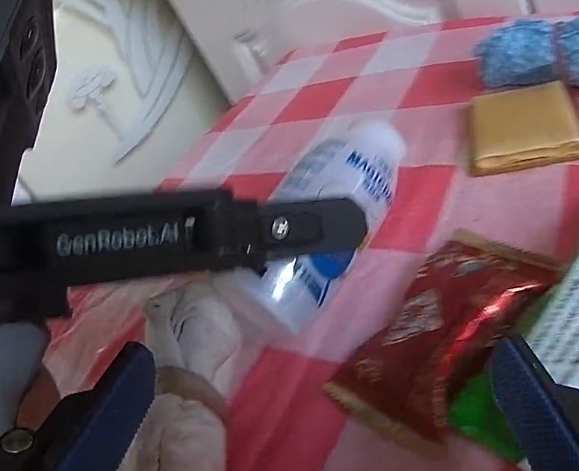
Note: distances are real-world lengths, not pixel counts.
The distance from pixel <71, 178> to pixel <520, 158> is 0.525 m.
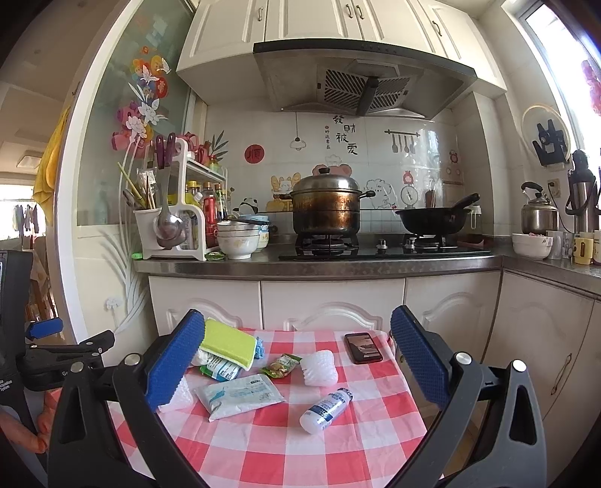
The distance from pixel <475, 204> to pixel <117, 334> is 1.623 m.
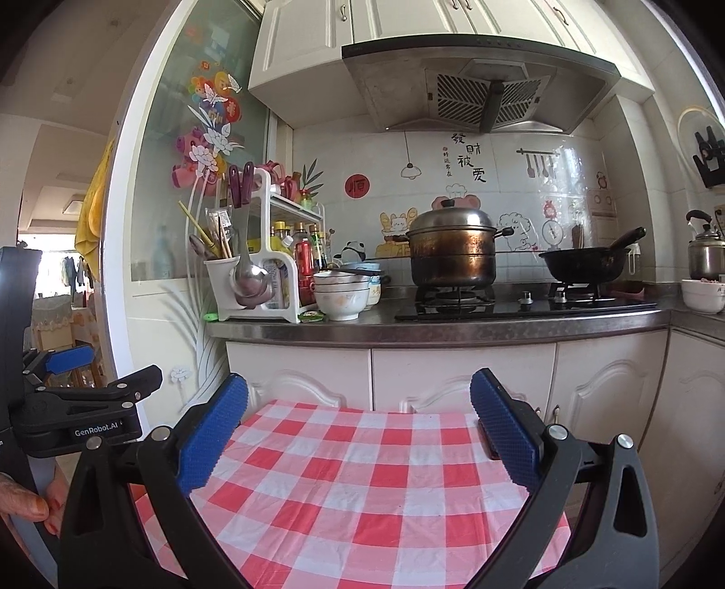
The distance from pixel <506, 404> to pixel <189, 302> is 0.773 m.
